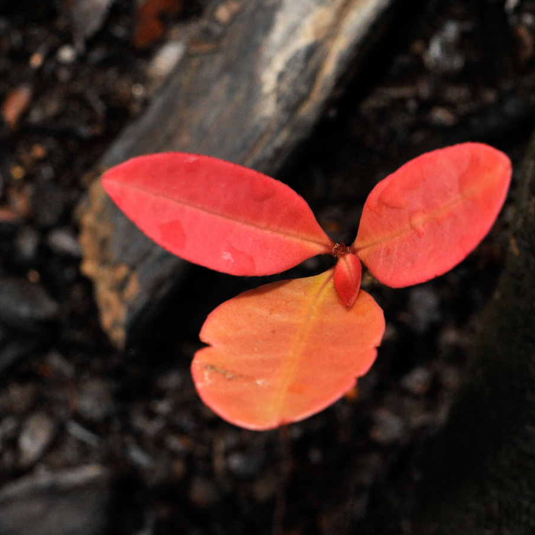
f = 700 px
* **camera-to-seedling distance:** 11 cm
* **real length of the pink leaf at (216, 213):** 4 cm
